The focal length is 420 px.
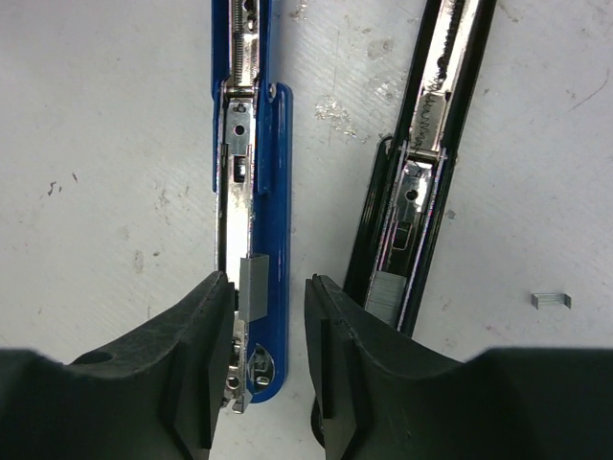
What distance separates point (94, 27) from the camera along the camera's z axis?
0.639 ft

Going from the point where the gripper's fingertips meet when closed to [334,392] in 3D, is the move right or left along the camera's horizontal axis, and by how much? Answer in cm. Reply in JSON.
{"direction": "right", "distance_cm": 2.0}

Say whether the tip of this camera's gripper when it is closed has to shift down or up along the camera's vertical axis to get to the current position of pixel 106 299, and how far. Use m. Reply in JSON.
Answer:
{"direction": "down", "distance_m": 0.020}

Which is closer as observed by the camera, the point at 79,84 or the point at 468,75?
the point at 468,75

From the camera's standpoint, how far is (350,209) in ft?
0.62

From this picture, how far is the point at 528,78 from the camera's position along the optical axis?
0.559 feet

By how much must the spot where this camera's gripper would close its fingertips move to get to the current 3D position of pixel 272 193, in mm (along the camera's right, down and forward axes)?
(-1, -34, 32)

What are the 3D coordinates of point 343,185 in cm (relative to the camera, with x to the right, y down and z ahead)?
(1.6, -2.0, 18.9)

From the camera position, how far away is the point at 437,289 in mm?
190

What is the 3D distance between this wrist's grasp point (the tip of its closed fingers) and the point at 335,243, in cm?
5.4

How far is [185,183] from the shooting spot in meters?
0.20

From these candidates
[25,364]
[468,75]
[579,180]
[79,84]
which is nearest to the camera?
[25,364]

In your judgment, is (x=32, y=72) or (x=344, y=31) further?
(x=32, y=72)

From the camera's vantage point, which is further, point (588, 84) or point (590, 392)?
point (588, 84)

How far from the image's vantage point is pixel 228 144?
0.16 meters

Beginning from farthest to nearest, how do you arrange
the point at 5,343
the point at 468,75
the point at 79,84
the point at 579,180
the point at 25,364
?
1. the point at 5,343
2. the point at 79,84
3. the point at 579,180
4. the point at 468,75
5. the point at 25,364

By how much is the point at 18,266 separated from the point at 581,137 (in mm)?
284

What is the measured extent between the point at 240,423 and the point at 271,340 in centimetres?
6.3

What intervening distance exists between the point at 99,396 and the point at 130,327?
19.4 cm

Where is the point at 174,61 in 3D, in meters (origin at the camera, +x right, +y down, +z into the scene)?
(-0.062, -0.079, 0.191)

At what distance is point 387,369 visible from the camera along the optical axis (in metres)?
0.07

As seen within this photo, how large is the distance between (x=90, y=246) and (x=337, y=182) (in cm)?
13.6

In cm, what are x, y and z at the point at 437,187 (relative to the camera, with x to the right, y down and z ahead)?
(4.8, -1.6, 15.6)

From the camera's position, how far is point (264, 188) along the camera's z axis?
176mm

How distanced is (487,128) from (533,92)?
2.2 centimetres

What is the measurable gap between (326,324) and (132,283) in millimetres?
148

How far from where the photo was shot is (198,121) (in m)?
0.19
